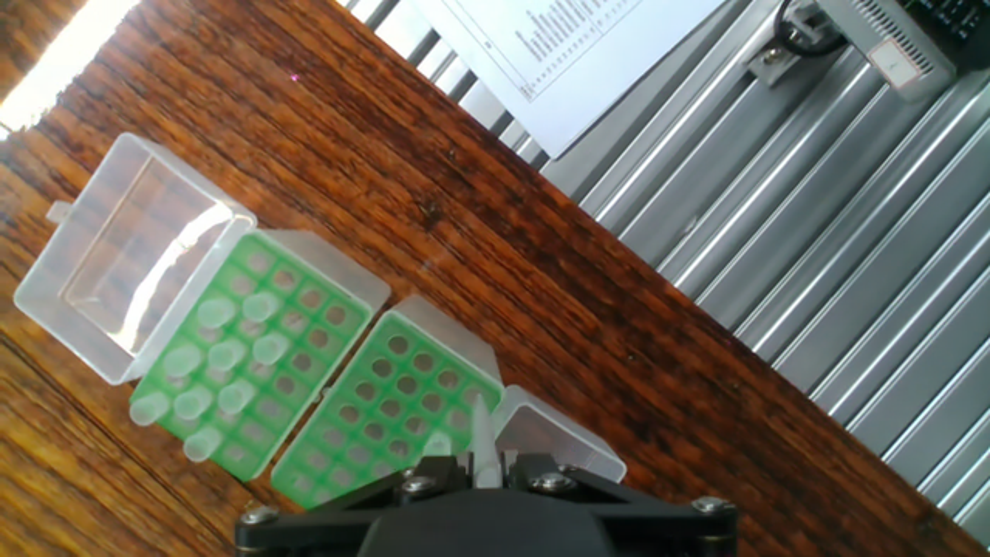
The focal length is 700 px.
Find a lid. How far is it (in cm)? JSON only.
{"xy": [149, 249], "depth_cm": 50.0}
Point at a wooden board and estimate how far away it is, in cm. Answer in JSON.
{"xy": [263, 85], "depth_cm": 52.0}
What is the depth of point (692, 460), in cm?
55.2
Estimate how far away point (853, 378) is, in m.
0.552
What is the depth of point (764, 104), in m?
0.532
